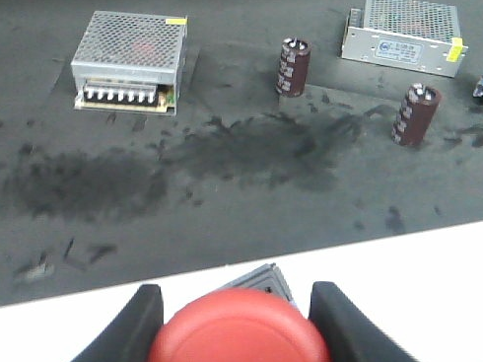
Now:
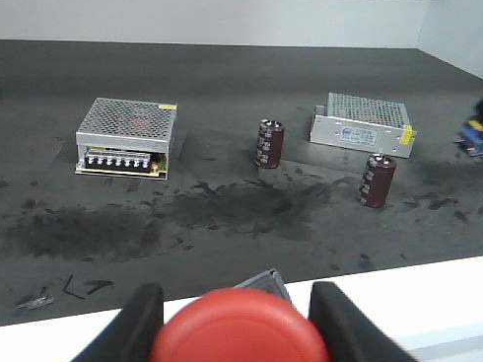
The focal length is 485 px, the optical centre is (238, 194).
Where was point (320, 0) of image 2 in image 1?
out of view
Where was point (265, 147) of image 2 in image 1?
[288, 73]
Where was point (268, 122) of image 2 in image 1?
[292, 43]
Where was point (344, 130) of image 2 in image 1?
[382, 45]
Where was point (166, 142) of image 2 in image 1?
[173, 72]
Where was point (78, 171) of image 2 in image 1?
[77, 106]
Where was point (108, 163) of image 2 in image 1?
[110, 97]
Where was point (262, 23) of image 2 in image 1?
out of view
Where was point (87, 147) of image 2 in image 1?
[85, 79]
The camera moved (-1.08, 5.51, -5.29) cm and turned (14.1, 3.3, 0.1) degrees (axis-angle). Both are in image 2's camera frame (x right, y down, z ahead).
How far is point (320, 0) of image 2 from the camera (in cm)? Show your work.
Match in image 1: out of view, so can't triangulate
Depth by eye: about 105.1 cm
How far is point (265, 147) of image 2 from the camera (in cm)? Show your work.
Match in image 1: (288, 73)
Lens distortion: small
With the camera's turn undone = (288, 73) rotated by (-14.1, -3.3, -0.1) degrees = (259, 195)
Disparity in y = 195 - 147 = 48 px
Pixels from centre = 195 - 194 = 1 px
Depth = (focal length * move down - pixels from centre * move ahead) / disparity = (485 * 5.51 - 1 * (-5.29)) / 48 = (2672.35 - (-5.29)) / 48 = 2677.64 / 48 = 55.8 cm
